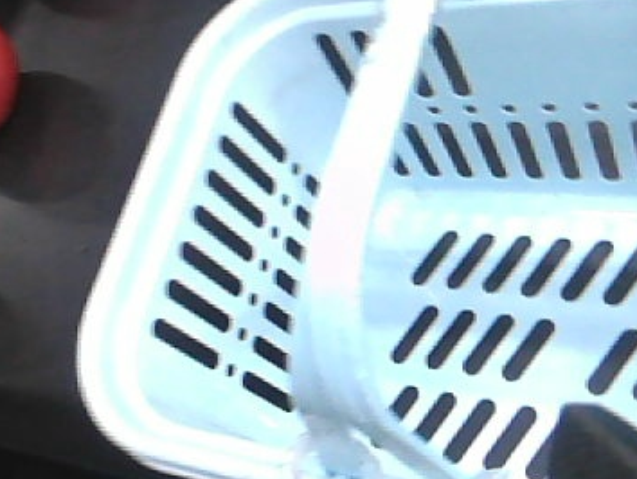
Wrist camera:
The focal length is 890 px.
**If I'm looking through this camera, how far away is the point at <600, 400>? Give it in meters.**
0.376

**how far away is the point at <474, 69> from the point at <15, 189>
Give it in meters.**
0.378

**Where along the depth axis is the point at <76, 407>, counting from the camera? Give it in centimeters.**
50.3

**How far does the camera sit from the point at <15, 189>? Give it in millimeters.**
614

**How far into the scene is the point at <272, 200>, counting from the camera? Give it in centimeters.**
39.5

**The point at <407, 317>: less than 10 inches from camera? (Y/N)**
N

